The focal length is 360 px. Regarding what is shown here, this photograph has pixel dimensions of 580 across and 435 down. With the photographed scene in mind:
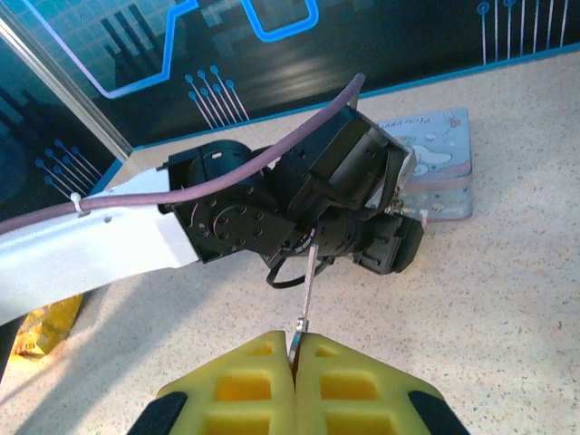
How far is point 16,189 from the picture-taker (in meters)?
0.794

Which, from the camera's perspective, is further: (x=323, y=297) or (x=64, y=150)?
(x=64, y=150)

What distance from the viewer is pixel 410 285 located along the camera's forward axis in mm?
400

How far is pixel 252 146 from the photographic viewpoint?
748mm

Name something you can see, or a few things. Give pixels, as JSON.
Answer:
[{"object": "key", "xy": [308, 290]}]

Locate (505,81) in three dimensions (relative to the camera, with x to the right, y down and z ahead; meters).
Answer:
(0.343, -0.225, 0.563)

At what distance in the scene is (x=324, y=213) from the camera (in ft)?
0.908

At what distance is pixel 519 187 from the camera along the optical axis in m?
0.426

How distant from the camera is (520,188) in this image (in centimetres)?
42.4

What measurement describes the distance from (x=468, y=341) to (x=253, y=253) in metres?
0.308

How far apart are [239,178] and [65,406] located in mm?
487

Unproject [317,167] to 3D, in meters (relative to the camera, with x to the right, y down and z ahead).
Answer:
(0.018, -0.038, 0.248)

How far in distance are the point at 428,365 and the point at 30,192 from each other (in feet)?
2.971

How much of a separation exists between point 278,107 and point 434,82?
0.334m

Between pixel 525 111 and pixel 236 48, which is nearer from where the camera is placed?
pixel 525 111

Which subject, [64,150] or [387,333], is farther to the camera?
[64,150]

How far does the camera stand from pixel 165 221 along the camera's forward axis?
0.747ft

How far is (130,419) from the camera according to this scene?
0.432 metres
